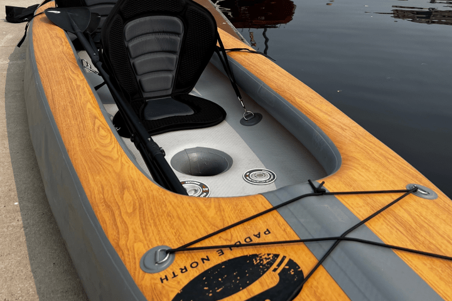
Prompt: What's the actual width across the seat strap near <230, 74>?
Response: 0.02m.

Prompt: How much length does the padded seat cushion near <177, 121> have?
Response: 0.35m.

